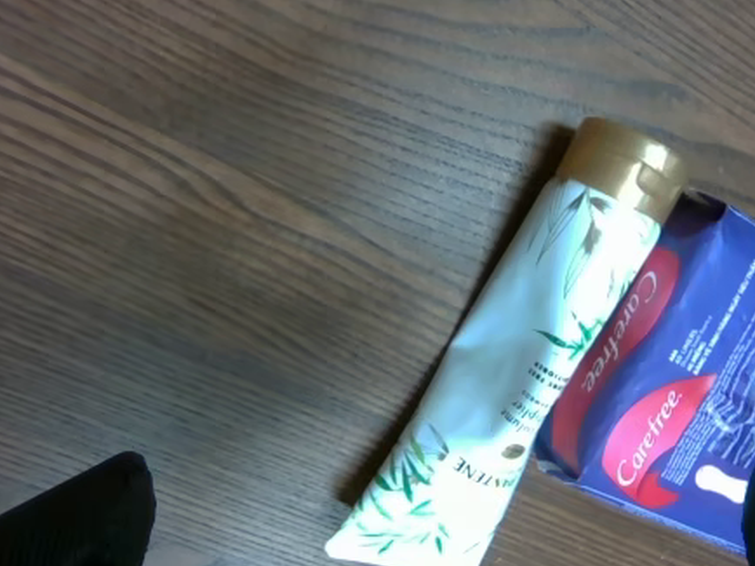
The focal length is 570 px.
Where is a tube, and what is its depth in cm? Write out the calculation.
Location: (421, 523)
Edge pixels: (459, 328), (561, 390)
Size in pixels = sqrt((561 - 459)^2 + (390 - 328)^2) = 119 px
Real size: about 5.1 cm
Depth = focal length * real size / size in pixels = 570 * 5.1 / 119 = 24.4 cm
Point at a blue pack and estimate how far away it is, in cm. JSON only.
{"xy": [741, 364], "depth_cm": 21.4}
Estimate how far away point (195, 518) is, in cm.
24.7
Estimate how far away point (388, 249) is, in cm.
24.1
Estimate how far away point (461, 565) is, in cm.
25.2
